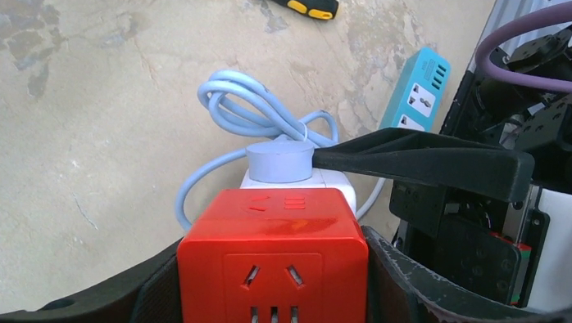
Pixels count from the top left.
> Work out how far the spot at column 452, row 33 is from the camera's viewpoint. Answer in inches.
20.2
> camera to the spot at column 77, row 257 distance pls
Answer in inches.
11.5
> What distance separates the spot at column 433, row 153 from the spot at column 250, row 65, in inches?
10.5
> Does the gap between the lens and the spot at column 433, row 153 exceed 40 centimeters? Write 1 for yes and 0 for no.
0
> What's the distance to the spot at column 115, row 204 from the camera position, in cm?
31.1
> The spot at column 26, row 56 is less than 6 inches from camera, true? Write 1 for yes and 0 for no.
0
